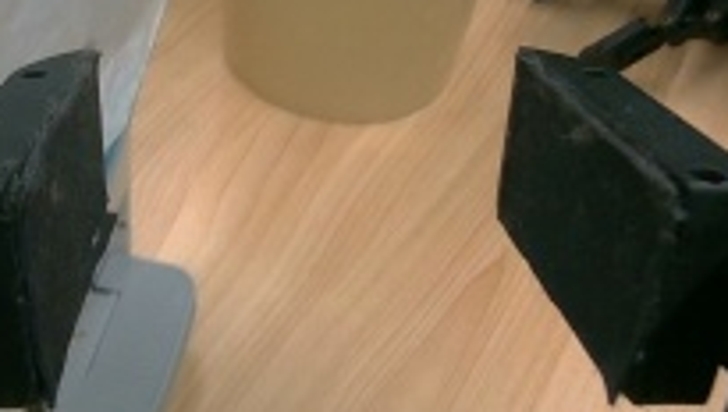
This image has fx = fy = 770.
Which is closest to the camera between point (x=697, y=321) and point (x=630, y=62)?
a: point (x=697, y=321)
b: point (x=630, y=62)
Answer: a: point (x=697, y=321)
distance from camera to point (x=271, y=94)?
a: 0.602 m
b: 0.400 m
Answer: b: 0.400 m
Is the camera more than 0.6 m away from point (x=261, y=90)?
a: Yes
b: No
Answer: b: No
